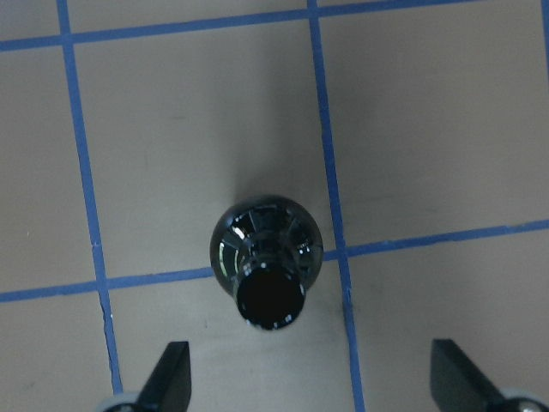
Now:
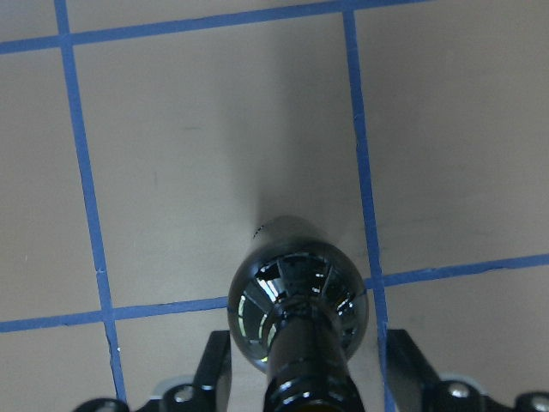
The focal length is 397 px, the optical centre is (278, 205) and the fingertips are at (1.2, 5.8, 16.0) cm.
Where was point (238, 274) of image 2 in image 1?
[216, 229]
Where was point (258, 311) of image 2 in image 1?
[232, 250]
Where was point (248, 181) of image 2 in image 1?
[228, 164]
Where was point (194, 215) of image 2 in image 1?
[180, 194]
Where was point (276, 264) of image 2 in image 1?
[248, 214]
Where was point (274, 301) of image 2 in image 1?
[243, 238]
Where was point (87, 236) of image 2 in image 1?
[84, 214]
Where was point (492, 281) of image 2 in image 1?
[440, 252]
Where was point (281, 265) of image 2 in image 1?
[252, 214]
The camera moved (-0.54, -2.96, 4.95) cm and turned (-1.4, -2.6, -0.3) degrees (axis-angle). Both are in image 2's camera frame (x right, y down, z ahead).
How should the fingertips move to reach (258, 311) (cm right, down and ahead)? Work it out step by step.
Same point in image 1: (232, 250)
Lens distortion: small
Corrected for the turn = (232, 250) rotated by (1.4, 2.6, 0.3) degrees = (250, 240)
Disparity in y = 240 − 311 = -71 px
Pixels from centre = 240 − 205 = 35 px
Depth = (focal length × move down − pixels from centre × move ahead) ÷ disparity = (397 × (-2.96) − 35 × 4.95) ÷ (-71) = (-1175.12 − 173.25) ÷ (-71) = -1348.37 ÷ (-71) = 19.0 cm
Right of the camera = (x − centre x) × depth ÷ focal length = (258 − 278) × 19.0 ÷ 397 = -1.0 cm
Down from the camera = (y − centre y) × depth ÷ focal length = (311 − 205) × 19.0 ÷ 397 = 5.1 cm
From the fingertips = (right, down, depth) − fingertips = (-1.0, 5.1, 19.0) − (1.2, 5.8, 16.0) = (-2.2, -0.7, 3.0) cm
Is that point where the fingertips would close? no
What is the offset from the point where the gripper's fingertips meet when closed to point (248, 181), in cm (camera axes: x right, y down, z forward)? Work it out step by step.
Same point in image 1: (228, 164)
Lens distortion: small
Corrected for the turn = (228, 164) rotated by (1.4, 2.6, 0.3) degrees = (246, 154)
Disparity in y = 154 − 181 = -27 px
Pixels from centre = 154 − 205 = -51 px
Depth = (focal length × move down − pixels from centre × move ahead) ÷ disparity = (397 × (-2.96) − (-51) × 4.95) ÷ (-27) = (-1175.12 − (-252.45)) ÷ (-27) = -922.67 ÷ (-27) = 34.2 cm
Right of the camera = (x − centre x) × depth ÷ focal length = (248 − 278) × 34.2 ÷ 397 = -2.6 cm
Down from the camera = (y − centre y) × depth ÷ focal length = (181 − 205) × 34.2 ÷ 397 = -2.1 cm
From the fingertips = (right, down, depth) − fingertips = (-2.6, -2.1, 34.2) − (1.2, 5.8, 16.0) = (-3.8, -7.9, 18.2) cm
Is that point where the fingertips would close? no
